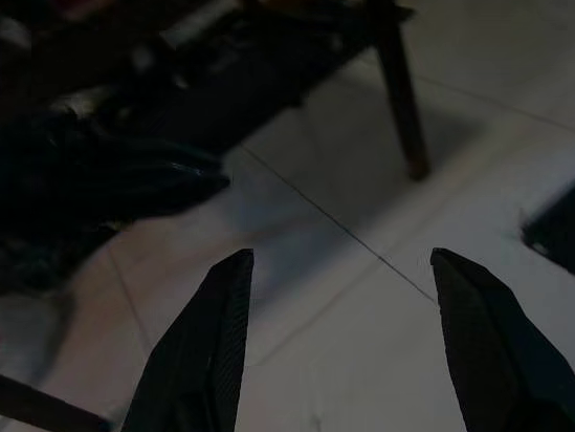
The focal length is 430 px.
**Question:** Estimate the distance from the camera to point [333, 224]. Measure in cm. A rough figure will do. Digits only.
**Answer:** 102

**Question:** Give an estimate of the distance between point [337, 348] and point [204, 379]. Measure in cm. A rough figure will do. Digits only.
**Answer:** 80

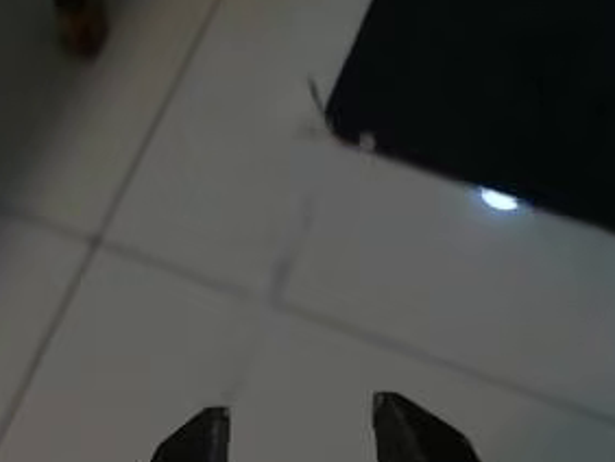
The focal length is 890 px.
**Question:** Estimate the distance from the camera to point [522, 216]. Measure in cm. A rough figure will do. Digits only.
**Answer:** 92

**Question:** Give an estimate of the distance between point [188, 62] and point [574, 393]. Measure in cm. A rough figure will do. Digits only.
**Answer:** 52

